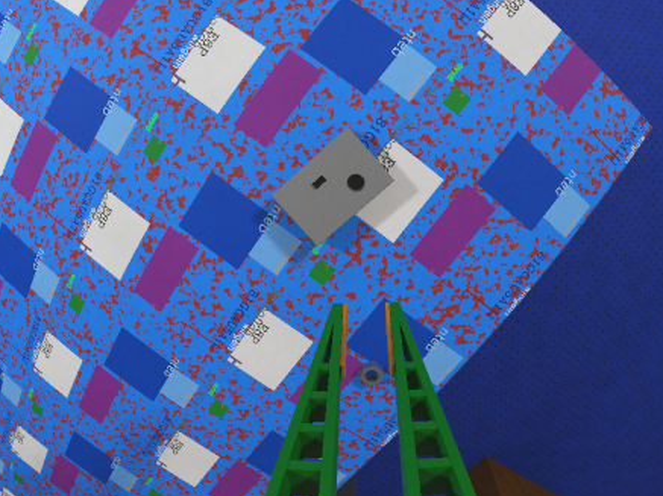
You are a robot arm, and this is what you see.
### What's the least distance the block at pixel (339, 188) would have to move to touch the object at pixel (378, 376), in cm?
10.1 cm

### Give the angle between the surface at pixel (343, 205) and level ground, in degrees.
0 degrees

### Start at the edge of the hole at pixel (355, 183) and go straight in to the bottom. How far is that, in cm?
1.2 cm

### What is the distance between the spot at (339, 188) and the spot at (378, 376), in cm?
14.5 cm

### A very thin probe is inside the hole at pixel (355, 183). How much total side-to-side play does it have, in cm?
1.1 cm

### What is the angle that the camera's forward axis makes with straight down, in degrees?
14 degrees

